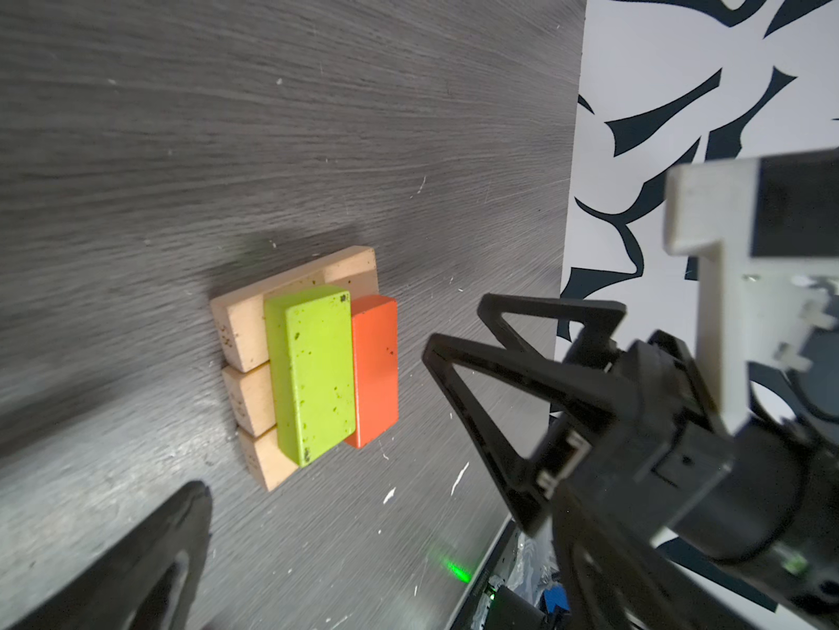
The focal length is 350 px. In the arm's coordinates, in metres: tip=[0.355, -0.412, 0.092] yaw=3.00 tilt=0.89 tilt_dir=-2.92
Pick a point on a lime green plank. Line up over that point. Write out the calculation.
Lime green plank: pixel (313, 370)
Where the gripper would land: (253, 425)
Gap right in the image ≈ 0.015 m
Gap up in the image ≈ 0.019 m
Image right, in the arm's axes = (cos(yaw), sin(yaw)) = (cos(3.00), sin(3.00)) = (-0.990, 0.141)
Image up, in the arm's axes = (-sin(yaw), cos(yaw)) = (-0.141, -0.990)
Move = gap right × image right + gap up × image up = 0.015 × (-0.990, 0.141) + 0.019 × (-0.141, -0.990) = (-0.018, -0.017) m
Target = tip + move = (0.355, -0.412) + (-0.018, -0.017) = (0.337, -0.429) m
Length of the move = √((-0.018)² + (-0.017)²) = 0.025 m
Lined up before moving (within 0.02 m)? 0.025 ≥ 0.02, so no
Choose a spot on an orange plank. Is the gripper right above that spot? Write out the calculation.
Orange plank: pixel (375, 365)
Where the gripper would land: (253, 425)
Gap right in the image ≈ 0.049 m
Gap up in the image ≈ 0.013 m
Image right, in the arm's axes = (cos(yaw), sin(yaw)) = (cos(3.00), sin(3.00)) = (-0.990, 0.141)
Image up, in the arm's axes = (-sin(yaw), cos(yaw)) = (-0.141, -0.990)
Move = gap right × image right + gap up × image up = 0.049 × (-0.990, 0.141) + 0.013 × (-0.141, -0.990) = (-0.050, -0.006) m
Target = tip + move = (0.355, -0.412) + (-0.050, -0.006) = (0.305, -0.418) m
Length of the move = √((-0.050)² + (-0.006)²) = 0.050 m
Lined up (within 0.02 m)? 0.050 ≥ 0.02, so no
